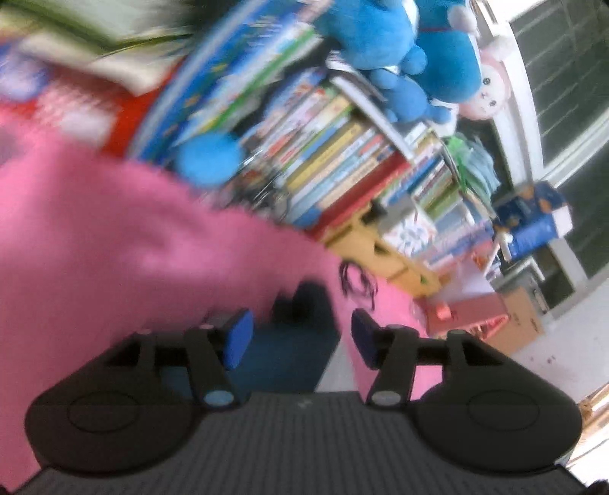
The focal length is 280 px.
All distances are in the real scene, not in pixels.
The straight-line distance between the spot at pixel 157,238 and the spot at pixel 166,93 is 6.0 inches.
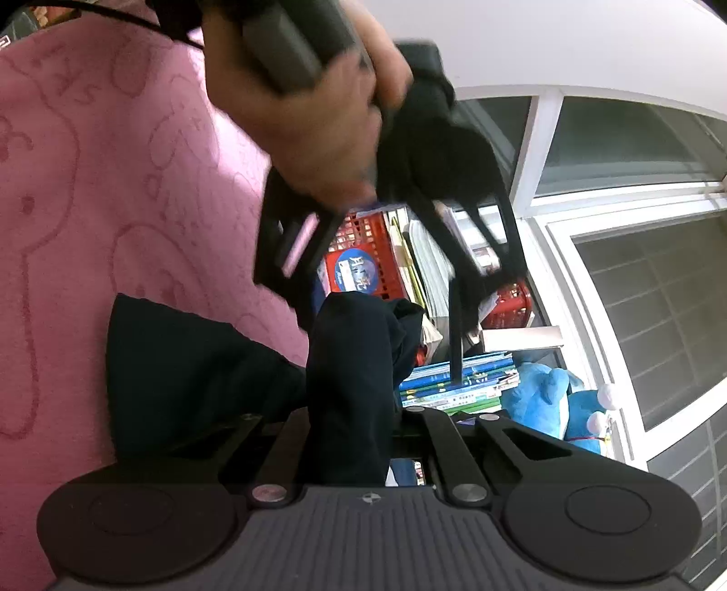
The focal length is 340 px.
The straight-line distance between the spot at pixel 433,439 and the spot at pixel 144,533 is 2.6 inches.
